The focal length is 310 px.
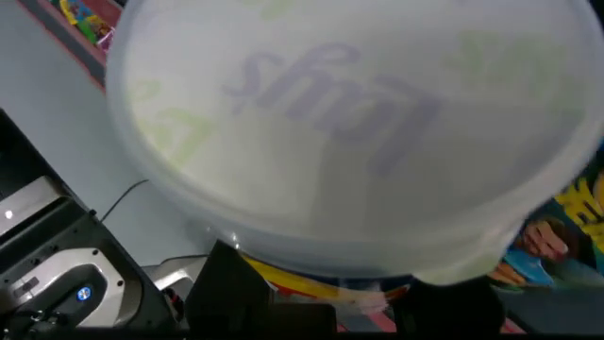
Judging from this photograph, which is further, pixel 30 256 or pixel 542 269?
pixel 30 256

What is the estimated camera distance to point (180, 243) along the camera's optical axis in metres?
1.195

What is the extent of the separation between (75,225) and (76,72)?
4.693 ft

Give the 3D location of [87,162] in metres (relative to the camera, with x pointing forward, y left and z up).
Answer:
(1.323, 0.904, 0.030)

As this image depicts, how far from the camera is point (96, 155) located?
1341 mm

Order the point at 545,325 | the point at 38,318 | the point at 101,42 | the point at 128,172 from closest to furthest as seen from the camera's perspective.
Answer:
the point at 545,325
the point at 38,318
the point at 101,42
the point at 128,172

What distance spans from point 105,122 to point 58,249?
1.152 m

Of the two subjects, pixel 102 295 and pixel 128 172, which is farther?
pixel 128 172

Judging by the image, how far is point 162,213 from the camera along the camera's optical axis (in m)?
1.251

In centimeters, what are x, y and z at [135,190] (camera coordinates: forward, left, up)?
(129.7, 68.3, -8.6)

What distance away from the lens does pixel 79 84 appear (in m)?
1.488

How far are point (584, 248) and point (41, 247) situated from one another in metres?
0.577

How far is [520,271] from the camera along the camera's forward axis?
0.216m

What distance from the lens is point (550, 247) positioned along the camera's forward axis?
0.185 m

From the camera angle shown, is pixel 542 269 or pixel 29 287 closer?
pixel 542 269

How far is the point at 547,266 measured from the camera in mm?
192

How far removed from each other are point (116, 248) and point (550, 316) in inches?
19.44

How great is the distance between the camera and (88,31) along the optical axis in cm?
100.5

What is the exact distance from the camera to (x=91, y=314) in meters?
0.387

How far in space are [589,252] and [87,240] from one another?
20.86 inches

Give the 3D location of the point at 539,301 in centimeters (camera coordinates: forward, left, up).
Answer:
(25.1, -19.8, -10.8)

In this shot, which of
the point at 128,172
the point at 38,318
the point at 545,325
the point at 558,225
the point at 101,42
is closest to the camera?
the point at 558,225

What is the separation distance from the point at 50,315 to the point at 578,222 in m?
0.539
